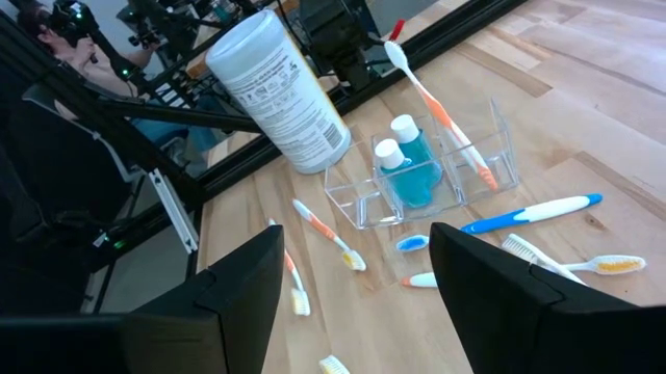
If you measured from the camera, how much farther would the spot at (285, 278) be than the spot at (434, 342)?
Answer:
Approximately 5.0 inches
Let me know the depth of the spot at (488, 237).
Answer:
Approximately 12.5 inches
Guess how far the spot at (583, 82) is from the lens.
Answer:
Approximately 14.8 inches
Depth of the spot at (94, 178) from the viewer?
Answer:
Approximately 107.0 inches
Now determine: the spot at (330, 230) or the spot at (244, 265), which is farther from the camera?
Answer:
The spot at (330, 230)
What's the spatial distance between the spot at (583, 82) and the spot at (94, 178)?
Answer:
Approximately 126.5 inches
